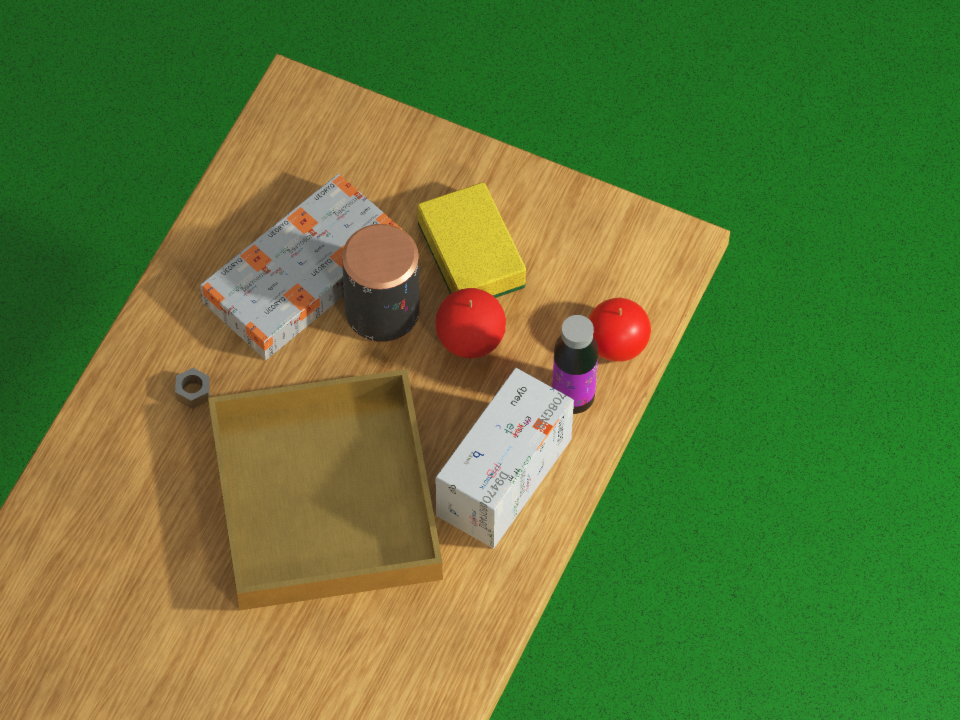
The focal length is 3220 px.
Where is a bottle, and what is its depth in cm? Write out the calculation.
Pixel: (576, 362)
Opposite edges: (553, 363), (596, 365)
Span in the image = sqrt((596 - 553)^2 + (365 - 363)^2) = 43 px
Physical span: about 4.1 cm
Distance from the camera = focal length * physical span / span in the image = 3220 * 4.1 / 43 = 307.0 cm
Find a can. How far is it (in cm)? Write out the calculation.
Pixel: (381, 282)
Opposite edges: (343, 283), (418, 282)
Span in the image = sqrt((418 - 343)^2 + (283 - 282)^2) = 75 px
Physical span: about 7.3 cm
Distance from the camera = focal length * physical span / span in the image = 3220 * 7.3 / 75 = 313.4 cm
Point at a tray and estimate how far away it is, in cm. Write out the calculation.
Pixel: (325, 489)
Opposite edges: (224, 504), (425, 474)
Span in the image = sqrt((425 - 224)^2 + (504 - 474)^2) = 203 px
Physical span: about 19.6 cm
Distance from the camera = focal length * physical span / span in the image = 3220 * 19.6 / 203 = 310.9 cm
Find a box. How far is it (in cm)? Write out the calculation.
Pixel: (291, 268)
Opposite edges: (229, 325), (374, 205)
Span in the image = sqrt((374 - 229)^2 + (325 - 205)^2) = 188 px
Physical span: about 19.2 cm
Distance from the camera = focal length * physical span / span in the image = 3220 * 19.2 / 188 = 328.9 cm
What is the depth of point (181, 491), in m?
3.106
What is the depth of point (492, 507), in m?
3.009
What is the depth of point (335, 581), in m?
3.025
